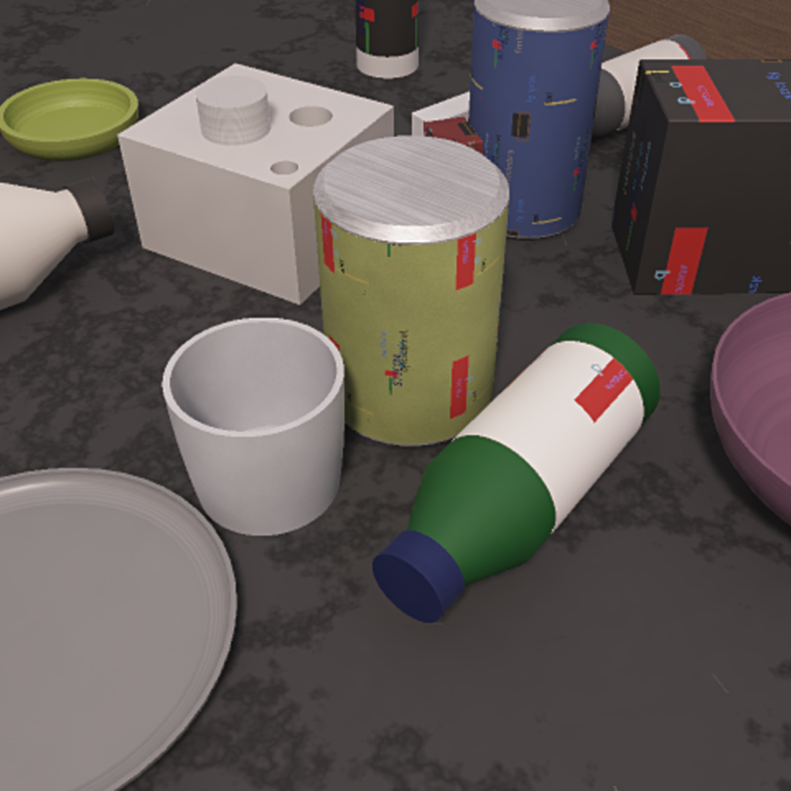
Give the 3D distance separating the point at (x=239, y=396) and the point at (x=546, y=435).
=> 0.132 m
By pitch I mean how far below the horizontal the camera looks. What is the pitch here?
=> 43 degrees
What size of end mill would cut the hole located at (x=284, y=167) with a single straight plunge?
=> 0.013 m
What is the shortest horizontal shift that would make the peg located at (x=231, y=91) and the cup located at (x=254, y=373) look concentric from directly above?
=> 0.177 m
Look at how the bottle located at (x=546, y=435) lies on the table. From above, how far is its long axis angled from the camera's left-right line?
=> 52 degrees
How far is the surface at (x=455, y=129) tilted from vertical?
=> 90 degrees
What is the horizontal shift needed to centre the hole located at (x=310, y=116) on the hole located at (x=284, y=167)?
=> 0.053 m
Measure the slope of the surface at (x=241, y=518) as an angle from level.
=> 83 degrees
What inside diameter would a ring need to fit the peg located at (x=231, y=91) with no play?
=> 0.034 m
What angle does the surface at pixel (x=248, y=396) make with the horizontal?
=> 85 degrees
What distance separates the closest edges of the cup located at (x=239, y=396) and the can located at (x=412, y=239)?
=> 0.008 m
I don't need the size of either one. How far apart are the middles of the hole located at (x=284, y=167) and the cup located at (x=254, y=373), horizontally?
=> 0.136 m
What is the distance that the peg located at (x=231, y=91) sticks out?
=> 0.020 m
